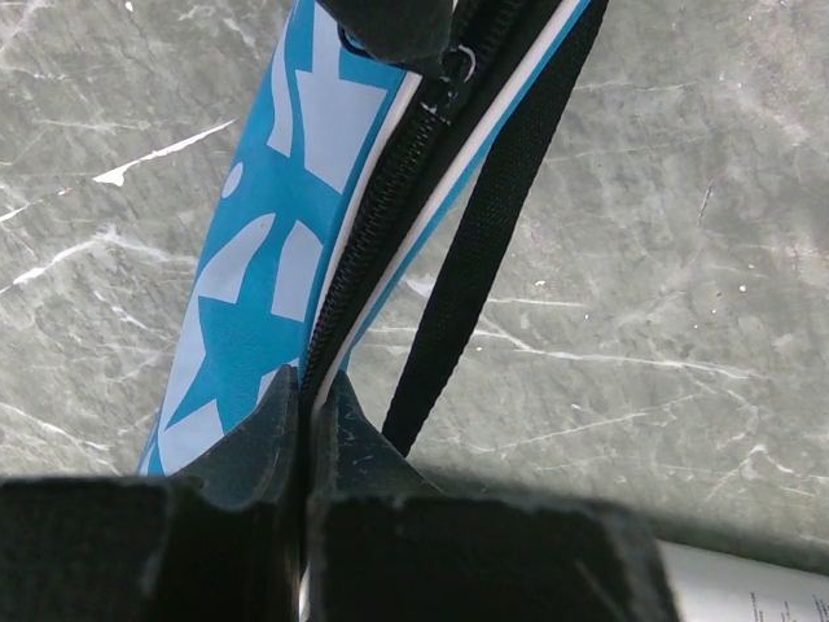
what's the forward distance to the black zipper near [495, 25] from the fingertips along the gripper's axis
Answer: 16 millimeters
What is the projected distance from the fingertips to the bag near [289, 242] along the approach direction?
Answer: 42 millimeters
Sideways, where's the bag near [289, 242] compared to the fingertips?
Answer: 10 millimeters left
